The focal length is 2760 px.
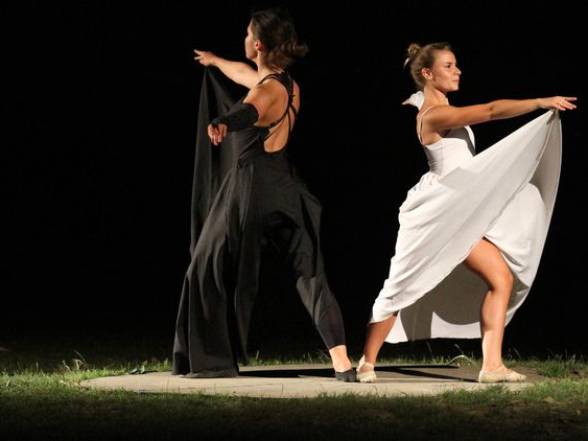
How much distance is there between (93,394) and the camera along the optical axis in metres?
11.8

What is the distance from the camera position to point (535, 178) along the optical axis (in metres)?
13.6

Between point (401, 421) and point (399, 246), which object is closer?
point (401, 421)

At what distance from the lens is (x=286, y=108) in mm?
13203

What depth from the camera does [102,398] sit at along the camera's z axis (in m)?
11.5

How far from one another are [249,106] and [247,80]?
1372mm

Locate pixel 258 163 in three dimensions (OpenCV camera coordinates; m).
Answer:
(-0.17, -0.27, 13.22)

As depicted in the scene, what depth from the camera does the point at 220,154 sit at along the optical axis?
13994 millimetres

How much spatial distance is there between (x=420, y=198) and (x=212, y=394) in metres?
1.87

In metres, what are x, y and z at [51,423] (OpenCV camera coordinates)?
(-0.90, 0.76, 10.29)

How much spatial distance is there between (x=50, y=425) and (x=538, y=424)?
1.80 m

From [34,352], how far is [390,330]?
5640 millimetres

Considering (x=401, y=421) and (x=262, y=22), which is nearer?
(x=401, y=421)

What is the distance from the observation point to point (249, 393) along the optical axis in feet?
39.1

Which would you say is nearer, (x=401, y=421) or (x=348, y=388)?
(x=401, y=421)

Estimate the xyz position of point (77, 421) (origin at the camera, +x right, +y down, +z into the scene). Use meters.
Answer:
(-0.81, 0.76, 10.38)

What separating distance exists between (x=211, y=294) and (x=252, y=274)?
9.0 inches

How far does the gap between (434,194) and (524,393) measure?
1.81 m

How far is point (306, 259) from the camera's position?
1317 centimetres

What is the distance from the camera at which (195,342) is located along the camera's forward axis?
13.3 metres

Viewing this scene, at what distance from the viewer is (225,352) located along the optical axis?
13.4m
